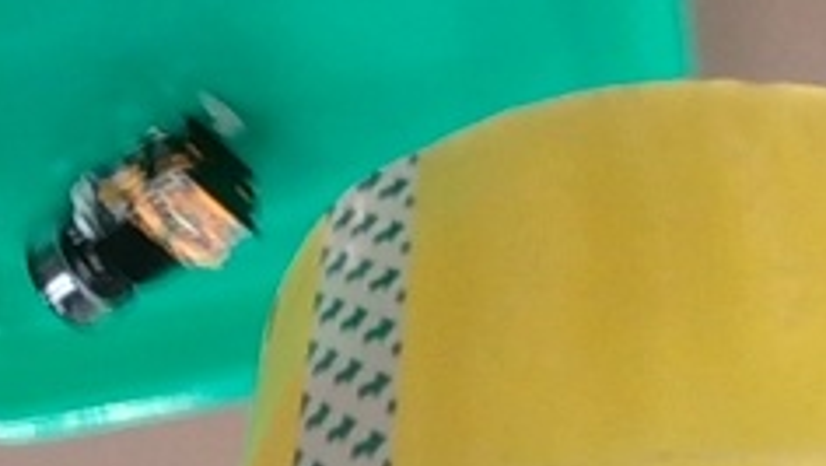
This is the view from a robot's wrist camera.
Input: For someone standing in front of the camera and facing it, is the tape to their right or left?
Output: Left.
Input: In a list sorted by decreasing x-coordinate, would an object exactly at the image centre come after or before the tape?
Output: After.
